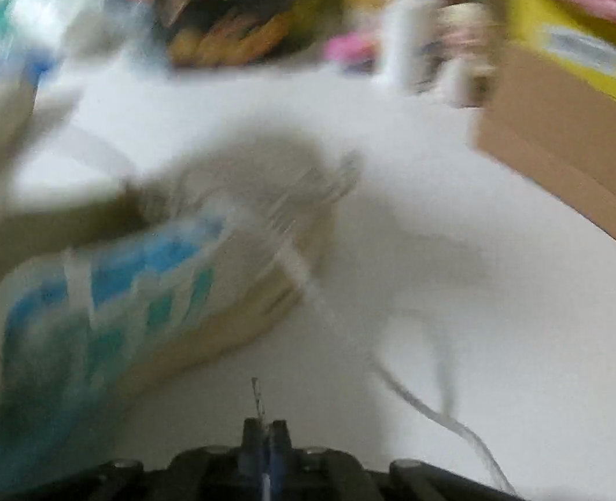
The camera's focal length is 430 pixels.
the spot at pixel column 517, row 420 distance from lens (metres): 0.183
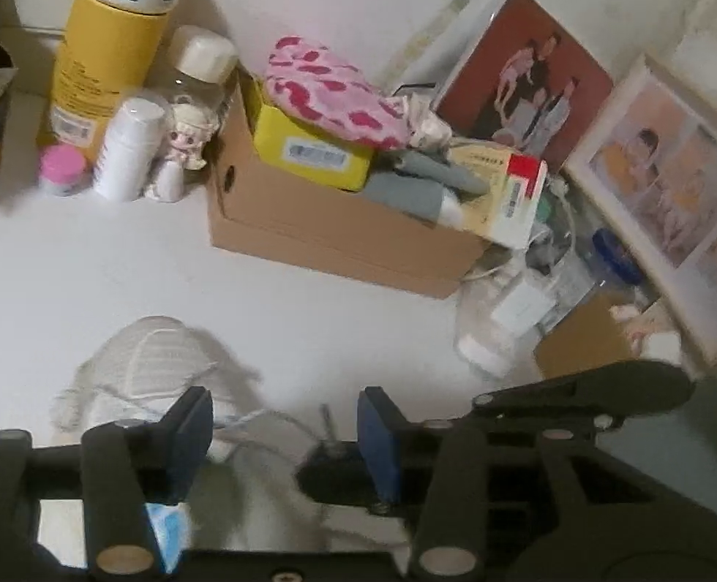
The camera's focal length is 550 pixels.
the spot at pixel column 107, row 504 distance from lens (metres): 0.068
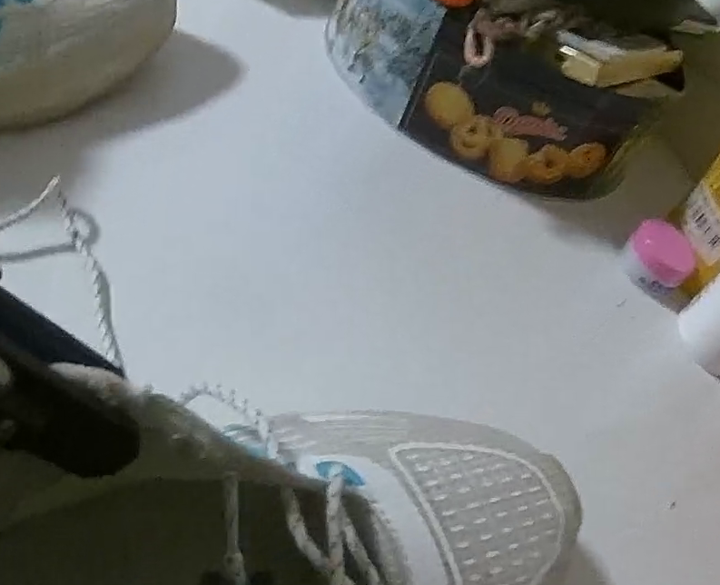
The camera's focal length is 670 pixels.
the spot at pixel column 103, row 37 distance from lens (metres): 0.316
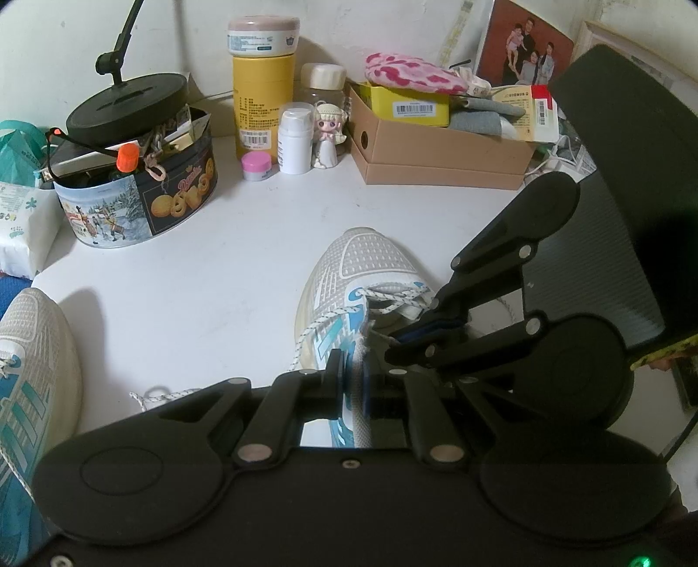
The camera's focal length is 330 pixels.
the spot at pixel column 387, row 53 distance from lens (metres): 0.429
